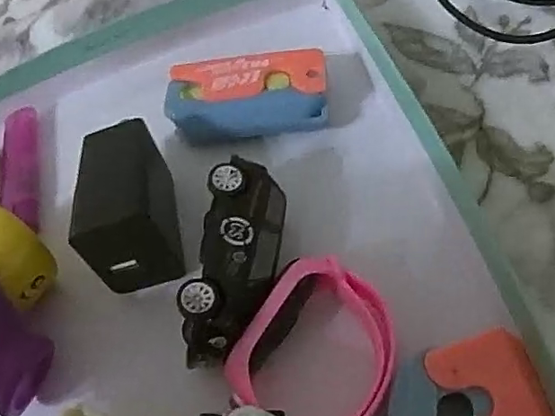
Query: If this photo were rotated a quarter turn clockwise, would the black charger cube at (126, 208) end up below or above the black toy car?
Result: above
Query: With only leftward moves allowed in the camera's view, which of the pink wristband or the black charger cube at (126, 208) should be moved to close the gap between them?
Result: the pink wristband
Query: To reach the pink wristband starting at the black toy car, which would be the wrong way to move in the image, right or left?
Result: left
